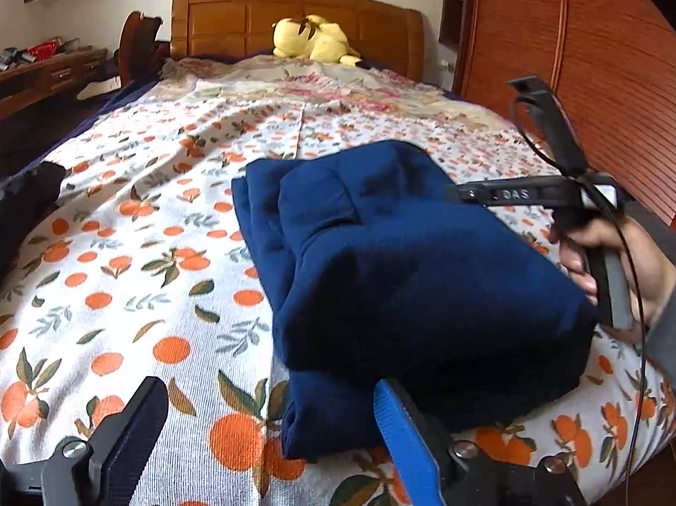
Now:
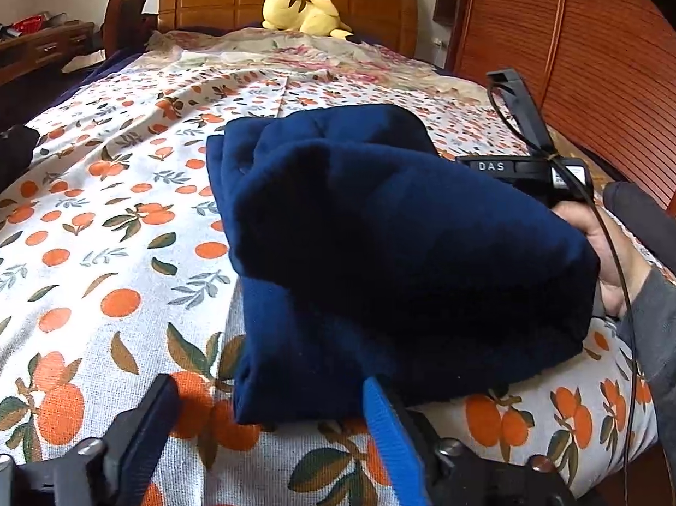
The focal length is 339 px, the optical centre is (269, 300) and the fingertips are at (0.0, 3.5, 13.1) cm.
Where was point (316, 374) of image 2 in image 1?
[351, 414]
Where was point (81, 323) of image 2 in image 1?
[135, 368]
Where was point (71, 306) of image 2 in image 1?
[122, 351]
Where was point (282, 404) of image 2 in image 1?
[324, 441]
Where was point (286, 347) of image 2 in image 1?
[324, 391]
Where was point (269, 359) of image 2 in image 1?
[310, 402]
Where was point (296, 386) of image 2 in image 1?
[335, 426]
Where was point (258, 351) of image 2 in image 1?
[300, 396]
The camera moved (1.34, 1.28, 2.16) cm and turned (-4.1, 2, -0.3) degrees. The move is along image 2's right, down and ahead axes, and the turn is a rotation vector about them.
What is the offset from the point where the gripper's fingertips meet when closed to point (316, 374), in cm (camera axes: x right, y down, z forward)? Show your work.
Match in image 1: (351, 414)
Lens distortion: too large to triangulate
Depth ~ 11.8 cm
Right of the camera = (x - centre x) * depth / focal length = (316 - 269) * 11.8 / 339 = 1.6 cm
Down from the camera = (y - centre y) * depth / focal length = (374 - 300) * 11.8 / 339 = 2.6 cm
Offset = (right, down, depth) - fingertips = (1.6, 2.6, 11.8) - (0.0, 3.5, 13.1) = (1.6, -0.9, -1.3) cm
If I closed now, would that point be between the fingertips? maybe
